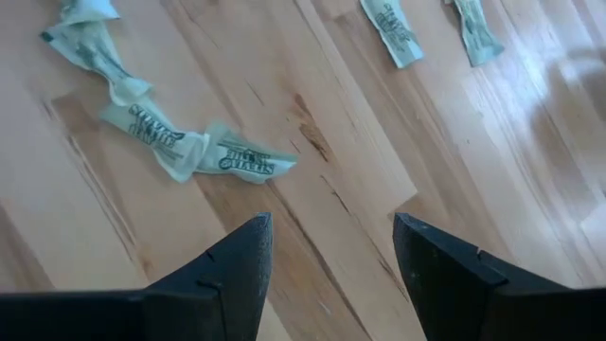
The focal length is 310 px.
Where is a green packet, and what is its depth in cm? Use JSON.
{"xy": [239, 157], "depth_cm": 19.1}
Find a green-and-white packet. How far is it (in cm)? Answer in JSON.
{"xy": [401, 34], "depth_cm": 23.9}
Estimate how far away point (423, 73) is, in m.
0.244
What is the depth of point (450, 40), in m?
0.256
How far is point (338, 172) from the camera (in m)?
0.214
